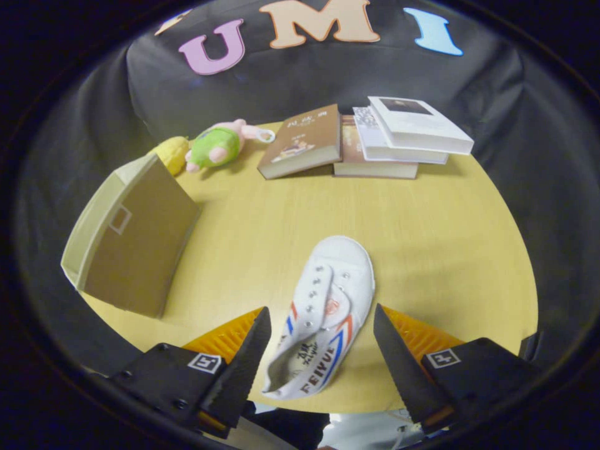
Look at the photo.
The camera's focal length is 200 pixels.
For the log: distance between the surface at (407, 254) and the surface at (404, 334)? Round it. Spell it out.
Twenty-one centimetres.

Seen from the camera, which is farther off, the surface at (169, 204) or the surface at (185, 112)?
The surface at (185, 112).

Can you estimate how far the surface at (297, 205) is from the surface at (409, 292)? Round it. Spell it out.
Twenty-five centimetres.

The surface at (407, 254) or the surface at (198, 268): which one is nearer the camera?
The surface at (407, 254).

